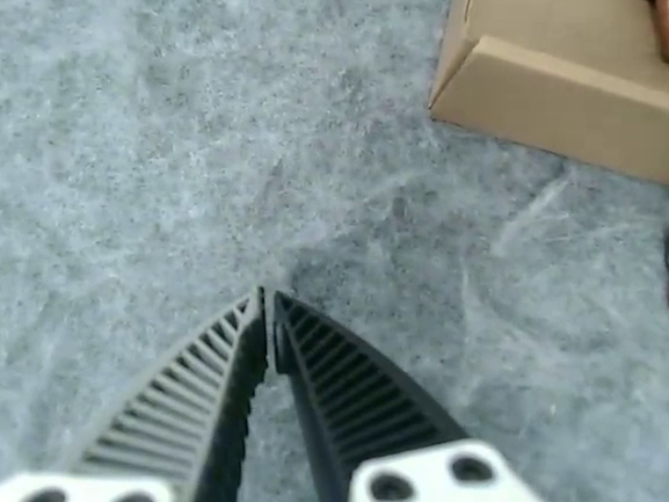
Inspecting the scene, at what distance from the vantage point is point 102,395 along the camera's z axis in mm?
144

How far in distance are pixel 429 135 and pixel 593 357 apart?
0.086m

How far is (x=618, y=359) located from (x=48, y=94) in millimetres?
196

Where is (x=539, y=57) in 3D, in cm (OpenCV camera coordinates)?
(5.5, -5.2, 14.2)

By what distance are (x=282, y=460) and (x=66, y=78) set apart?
13.6 cm

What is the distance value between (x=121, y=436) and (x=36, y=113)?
4.79 inches

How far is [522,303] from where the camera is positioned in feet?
0.539

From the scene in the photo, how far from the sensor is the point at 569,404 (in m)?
0.157

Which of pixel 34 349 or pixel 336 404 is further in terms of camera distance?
pixel 34 349

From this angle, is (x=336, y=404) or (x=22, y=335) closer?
(x=336, y=404)

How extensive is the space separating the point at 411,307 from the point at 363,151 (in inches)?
2.10

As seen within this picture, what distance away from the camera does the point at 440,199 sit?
17.0cm

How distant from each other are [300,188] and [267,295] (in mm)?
36

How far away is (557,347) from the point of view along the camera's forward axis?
16.2 cm

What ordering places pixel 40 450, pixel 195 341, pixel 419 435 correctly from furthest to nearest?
pixel 40 450 → pixel 195 341 → pixel 419 435

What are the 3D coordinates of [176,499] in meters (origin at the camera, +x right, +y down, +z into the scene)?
(-0.022, 0.034, 0.072)

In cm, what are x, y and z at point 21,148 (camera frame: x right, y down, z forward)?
(-9.6, -3.1, 15.9)

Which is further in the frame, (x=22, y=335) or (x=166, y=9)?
(x=166, y=9)

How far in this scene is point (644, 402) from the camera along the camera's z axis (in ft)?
0.525

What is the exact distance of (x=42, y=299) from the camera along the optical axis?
149 mm

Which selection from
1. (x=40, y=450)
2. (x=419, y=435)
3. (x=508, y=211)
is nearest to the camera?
(x=419, y=435)

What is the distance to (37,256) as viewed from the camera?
0.152 m

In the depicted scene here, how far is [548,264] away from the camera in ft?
0.553
